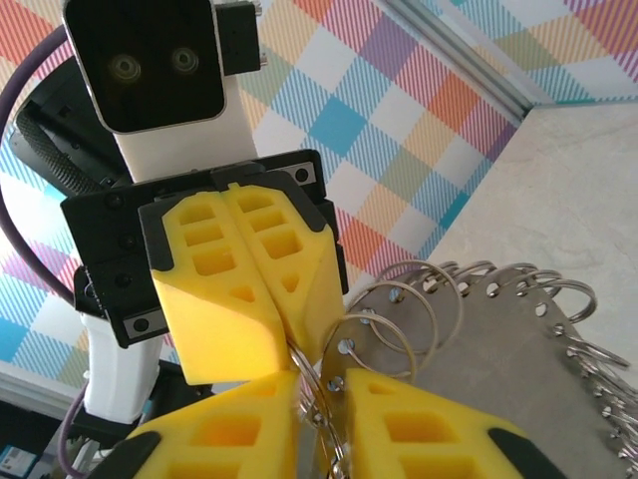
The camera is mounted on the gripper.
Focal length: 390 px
(1) Depth of the surface at <434, 104> from the viewer, in m? Return JSON.
Solution: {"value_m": 0.787}
(2) Distance to the surface at <616, 233> exceeds distance to the surface at <148, 22> by how much, in m? Return JSON.
Solution: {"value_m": 0.373}
(3) How far into the scene is the surface at <456, 107>, counting from the camera, in m? Return JSON.
Solution: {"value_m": 0.797}
(4) Estimate the true distance between the surface at <238, 407> and the surface at <456, 107>. [m] Return JSON.
Solution: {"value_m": 0.843}
